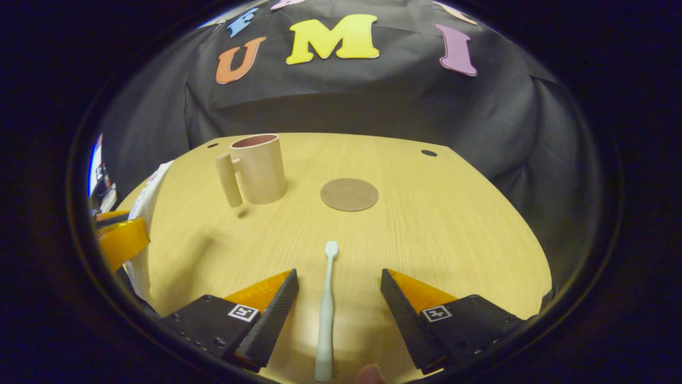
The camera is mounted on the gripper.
Operator: How far does the spot at <319, 279> lie from the point of view of this shot? Measure in millimeters. Answer in a sentence.
Robot: The spot at <319, 279> is at a depth of 146mm.
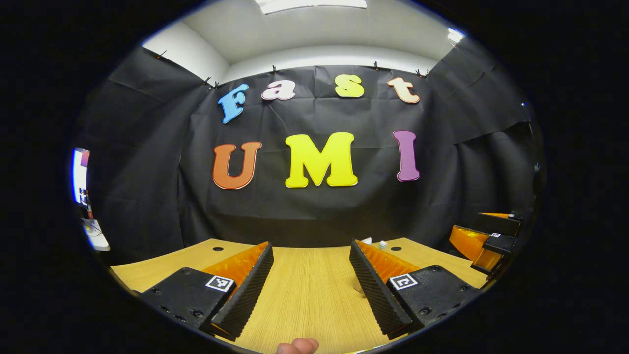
Operator: How far does the spot at <404, 215> lie from the point of view of this shot? Measure in millimeters. Answer in a sentence.
Robot: The spot at <404, 215> is at a depth of 543mm.
